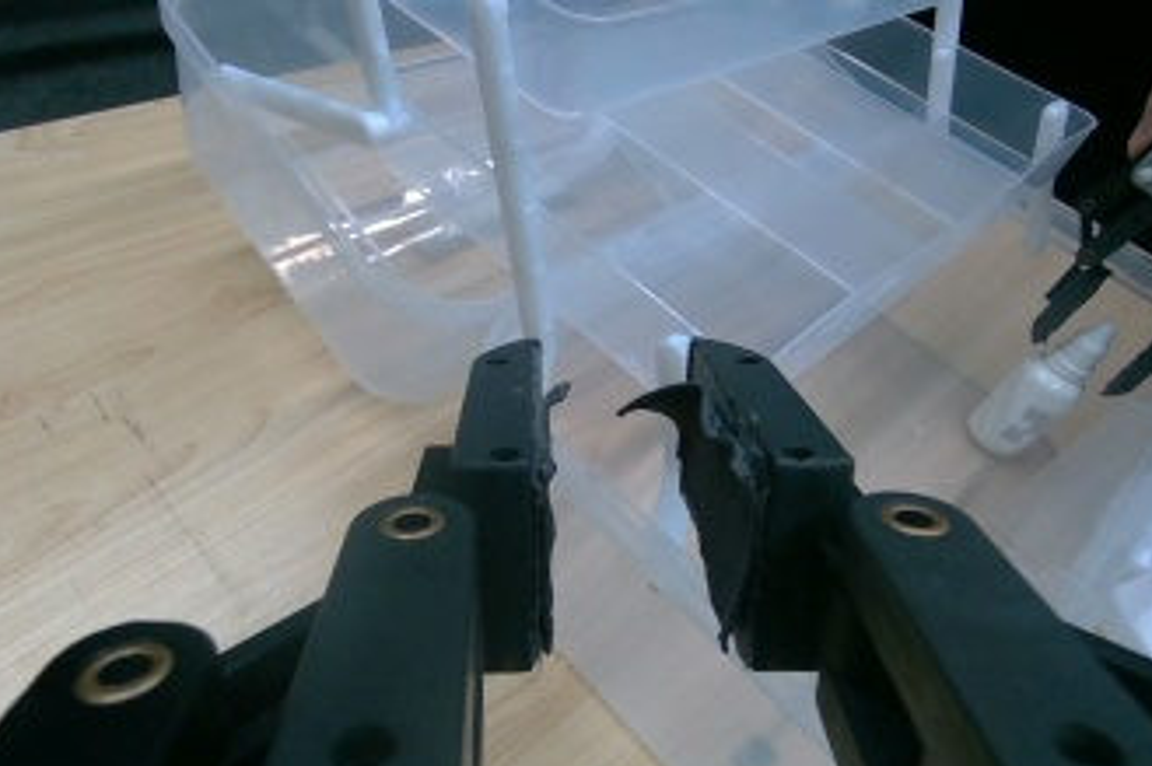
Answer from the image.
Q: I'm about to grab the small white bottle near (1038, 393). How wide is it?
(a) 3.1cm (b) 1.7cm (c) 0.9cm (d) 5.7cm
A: a
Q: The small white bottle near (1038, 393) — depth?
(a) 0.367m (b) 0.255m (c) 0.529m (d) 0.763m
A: a
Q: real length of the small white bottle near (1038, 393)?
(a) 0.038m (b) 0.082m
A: b
